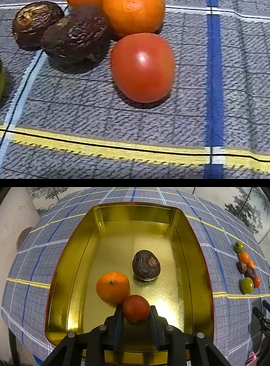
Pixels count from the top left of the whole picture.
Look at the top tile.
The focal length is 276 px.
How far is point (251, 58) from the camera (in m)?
0.159
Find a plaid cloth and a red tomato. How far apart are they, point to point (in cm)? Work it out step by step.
Plaid cloth: pixel (264, 86), depth ≈ 14.6 cm
Red tomato: pixel (142, 68), depth ≈ 12.2 cm
Gap across the image ≈ 6.8 cm
Depth gap = 14.6 - 12.2 = 2.4 cm
Distance = √(gap across the image² + depth gap²) = √(6.8² + 2.4²) = 7.2 cm
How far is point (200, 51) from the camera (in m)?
0.160
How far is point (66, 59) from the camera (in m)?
0.137
